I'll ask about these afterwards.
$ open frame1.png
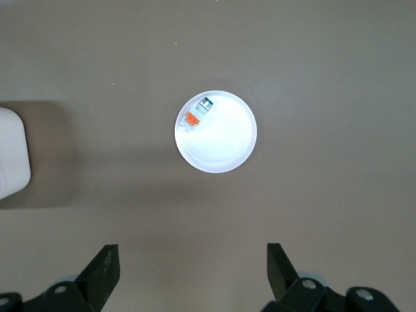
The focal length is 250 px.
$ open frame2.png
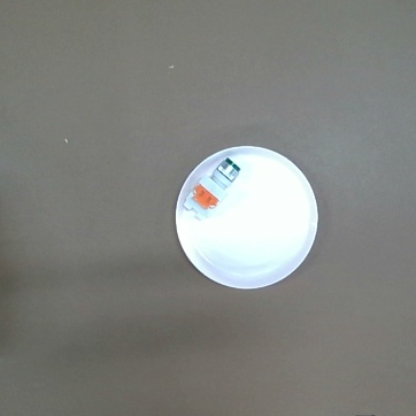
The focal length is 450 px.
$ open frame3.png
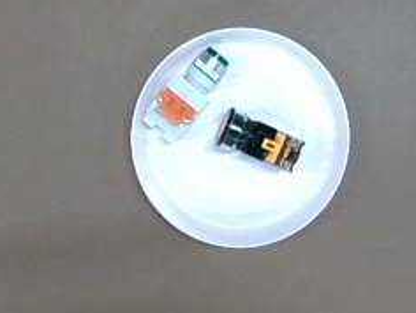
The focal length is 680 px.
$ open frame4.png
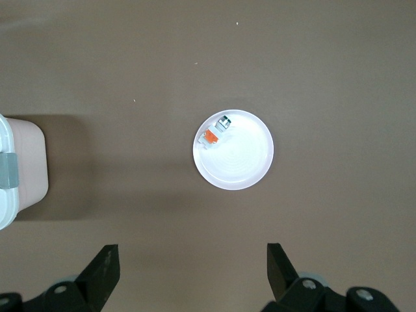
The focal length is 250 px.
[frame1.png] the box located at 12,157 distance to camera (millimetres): 535
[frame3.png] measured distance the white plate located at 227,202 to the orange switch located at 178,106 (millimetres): 96
